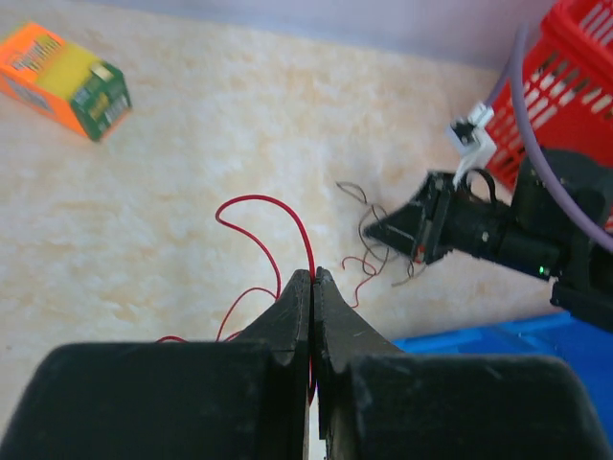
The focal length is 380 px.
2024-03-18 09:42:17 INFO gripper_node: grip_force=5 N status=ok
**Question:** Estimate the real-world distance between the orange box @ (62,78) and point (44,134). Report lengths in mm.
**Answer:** 84

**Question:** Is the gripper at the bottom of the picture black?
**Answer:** Yes, the gripper at the bottom is black.

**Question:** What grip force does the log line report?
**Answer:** The log line reports a grip force of 5 N.

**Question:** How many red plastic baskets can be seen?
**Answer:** There is one red plastic basket.

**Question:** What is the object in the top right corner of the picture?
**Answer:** A red plastic basket with holes

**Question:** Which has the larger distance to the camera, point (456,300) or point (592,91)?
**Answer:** point (456,300)

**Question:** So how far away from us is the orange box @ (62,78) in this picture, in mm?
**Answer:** 416

